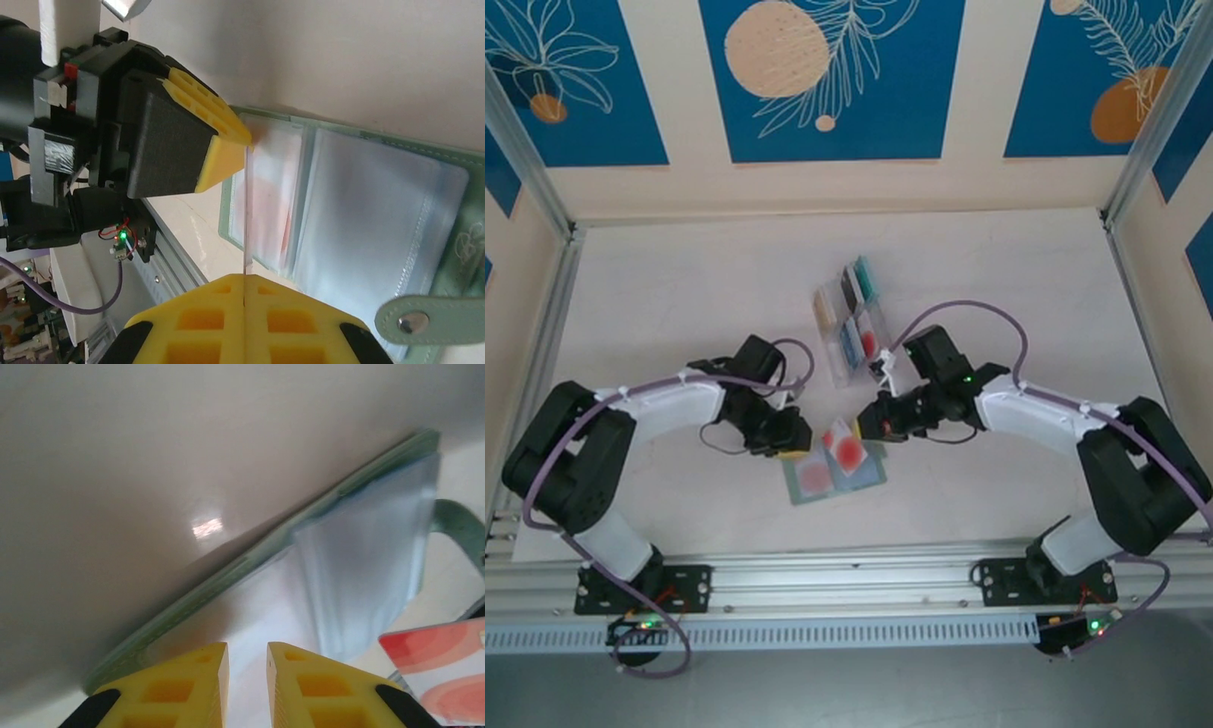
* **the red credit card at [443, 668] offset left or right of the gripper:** right: 7.8 cm
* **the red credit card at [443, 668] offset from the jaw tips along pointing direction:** 1.6 cm
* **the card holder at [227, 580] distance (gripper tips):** 2.5 cm
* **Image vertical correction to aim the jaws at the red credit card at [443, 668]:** down
